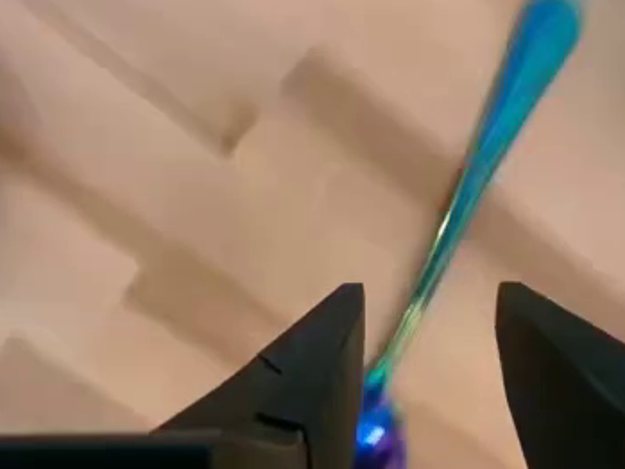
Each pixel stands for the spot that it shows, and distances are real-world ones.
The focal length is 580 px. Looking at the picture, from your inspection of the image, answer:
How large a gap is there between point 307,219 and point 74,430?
0.105m

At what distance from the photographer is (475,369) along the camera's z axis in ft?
0.643

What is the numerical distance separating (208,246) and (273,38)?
0.224 ft

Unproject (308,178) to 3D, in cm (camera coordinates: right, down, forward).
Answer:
(-0.1, -1.8, 18.8)

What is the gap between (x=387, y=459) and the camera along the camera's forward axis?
7.77 inches

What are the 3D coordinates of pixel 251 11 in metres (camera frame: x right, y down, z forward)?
(-0.018, -0.068, 0.180)

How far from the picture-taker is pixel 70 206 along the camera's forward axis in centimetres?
19.4

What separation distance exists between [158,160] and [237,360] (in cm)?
7.0

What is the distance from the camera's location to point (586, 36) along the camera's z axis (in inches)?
6.88

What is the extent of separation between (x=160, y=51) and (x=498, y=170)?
0.112 metres

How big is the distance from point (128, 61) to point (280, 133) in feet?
0.165

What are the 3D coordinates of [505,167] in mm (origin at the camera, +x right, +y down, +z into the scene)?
(63, -22, 183)

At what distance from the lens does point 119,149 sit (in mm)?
190

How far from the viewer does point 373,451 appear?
19.5 centimetres

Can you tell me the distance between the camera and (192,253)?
19.4cm

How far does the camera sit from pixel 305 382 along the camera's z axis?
69mm

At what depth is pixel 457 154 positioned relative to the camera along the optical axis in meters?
0.184

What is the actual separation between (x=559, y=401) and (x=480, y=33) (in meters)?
0.134
